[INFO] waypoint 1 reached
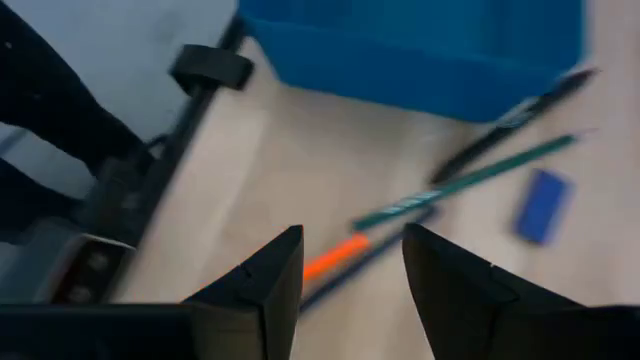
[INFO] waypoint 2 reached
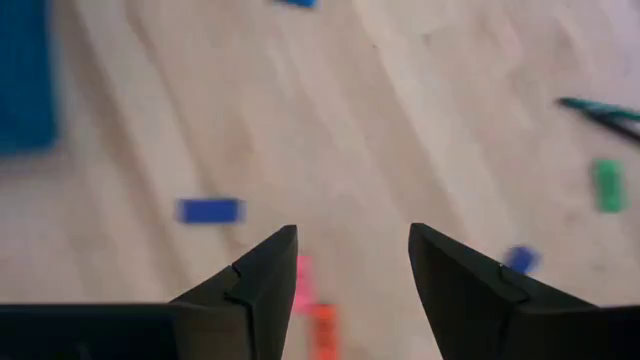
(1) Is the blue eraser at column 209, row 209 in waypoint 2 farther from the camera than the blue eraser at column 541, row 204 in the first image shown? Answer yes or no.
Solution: yes
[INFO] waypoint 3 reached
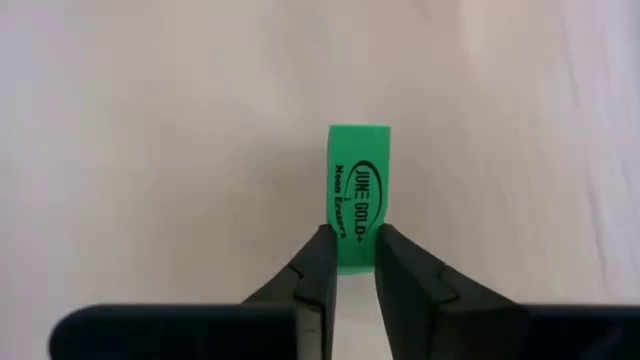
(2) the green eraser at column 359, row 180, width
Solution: around 19 millimeters
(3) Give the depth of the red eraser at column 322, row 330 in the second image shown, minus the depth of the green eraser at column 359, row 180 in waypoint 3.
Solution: 172 millimeters
